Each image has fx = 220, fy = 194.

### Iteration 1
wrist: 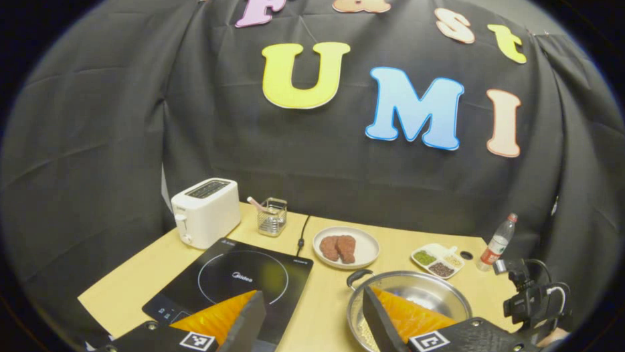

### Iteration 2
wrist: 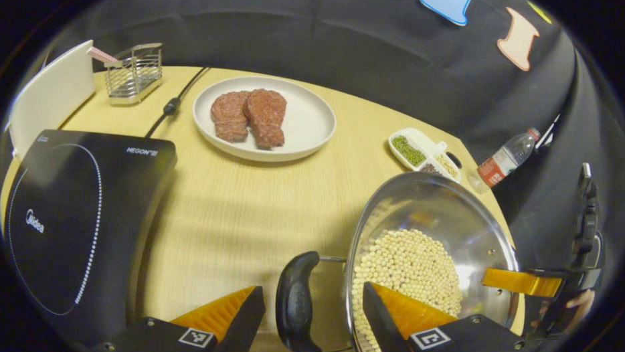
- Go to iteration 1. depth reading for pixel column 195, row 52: 724 millimetres
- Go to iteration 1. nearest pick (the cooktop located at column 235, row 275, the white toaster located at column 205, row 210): the cooktop
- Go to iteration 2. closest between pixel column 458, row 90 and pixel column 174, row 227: pixel column 174, row 227
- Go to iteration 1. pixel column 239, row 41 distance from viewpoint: 724 millimetres
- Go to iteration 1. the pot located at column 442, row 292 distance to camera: 369 millimetres
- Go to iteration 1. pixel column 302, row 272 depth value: 452 millimetres
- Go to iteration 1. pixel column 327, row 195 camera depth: 829 millimetres
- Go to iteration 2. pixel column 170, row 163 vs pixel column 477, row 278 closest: pixel column 170, row 163
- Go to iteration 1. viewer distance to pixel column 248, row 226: 719 millimetres
